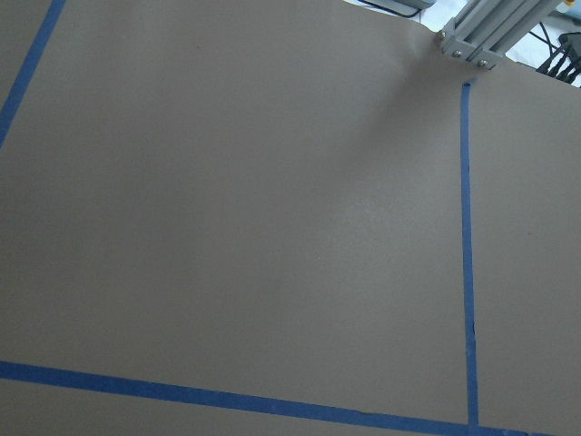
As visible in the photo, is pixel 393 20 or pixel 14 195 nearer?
pixel 14 195

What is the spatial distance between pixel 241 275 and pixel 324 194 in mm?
103

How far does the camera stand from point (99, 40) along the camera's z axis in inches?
13.81

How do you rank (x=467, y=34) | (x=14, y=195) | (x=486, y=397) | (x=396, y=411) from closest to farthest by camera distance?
1. (x=14, y=195)
2. (x=396, y=411)
3. (x=486, y=397)
4. (x=467, y=34)

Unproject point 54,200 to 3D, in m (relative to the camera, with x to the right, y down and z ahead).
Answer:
(-0.169, -0.014, 0.301)

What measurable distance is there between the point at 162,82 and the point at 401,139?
0.737 feet

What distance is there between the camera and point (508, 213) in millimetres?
418

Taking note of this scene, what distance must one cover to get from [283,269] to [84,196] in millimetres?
157

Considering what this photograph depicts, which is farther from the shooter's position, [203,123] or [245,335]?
[203,123]

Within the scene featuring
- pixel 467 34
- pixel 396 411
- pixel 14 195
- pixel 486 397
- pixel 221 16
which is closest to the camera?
pixel 14 195

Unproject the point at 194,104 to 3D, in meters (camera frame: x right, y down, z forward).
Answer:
(-0.081, -0.098, 0.357)

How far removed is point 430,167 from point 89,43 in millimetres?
322

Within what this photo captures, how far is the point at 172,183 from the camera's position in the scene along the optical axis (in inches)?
12.98

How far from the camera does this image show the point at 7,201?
11.49 inches

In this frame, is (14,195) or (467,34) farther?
(467,34)

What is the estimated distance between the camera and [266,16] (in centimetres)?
41.0

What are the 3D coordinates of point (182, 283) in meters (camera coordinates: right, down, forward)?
(-0.079, 0.046, 0.308)

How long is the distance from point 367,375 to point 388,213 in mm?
140

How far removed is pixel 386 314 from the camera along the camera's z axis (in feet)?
1.131

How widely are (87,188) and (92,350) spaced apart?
0.115m

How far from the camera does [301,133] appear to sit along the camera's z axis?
379 millimetres

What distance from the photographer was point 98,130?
0.326 metres

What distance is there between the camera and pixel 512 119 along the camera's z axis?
462mm
